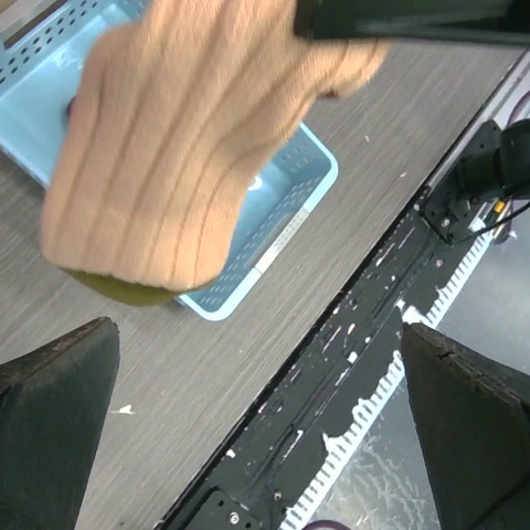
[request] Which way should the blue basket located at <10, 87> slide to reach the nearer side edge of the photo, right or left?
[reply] Left
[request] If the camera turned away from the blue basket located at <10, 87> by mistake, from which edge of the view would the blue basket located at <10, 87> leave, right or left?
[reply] Left
